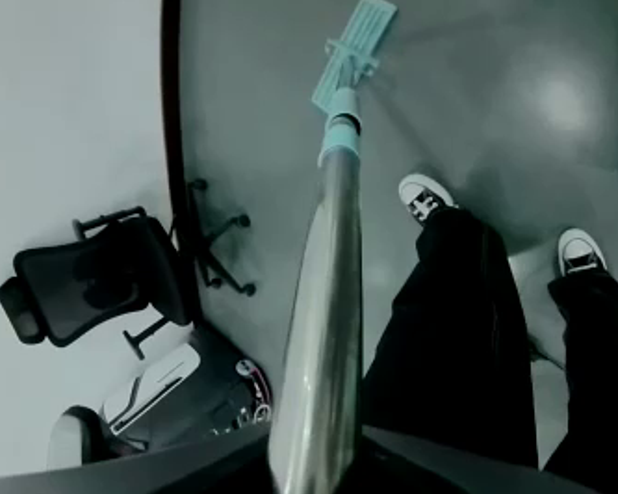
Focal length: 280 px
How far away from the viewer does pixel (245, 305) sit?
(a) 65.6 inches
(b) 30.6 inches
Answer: (a) 65.6 inches
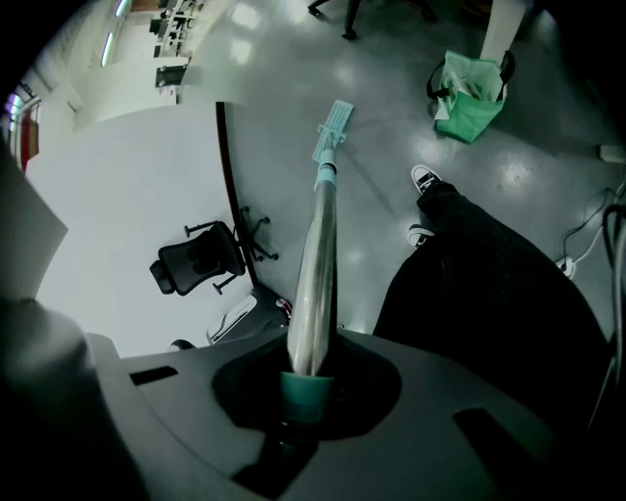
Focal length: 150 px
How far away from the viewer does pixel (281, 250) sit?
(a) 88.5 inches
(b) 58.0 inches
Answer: (b) 58.0 inches
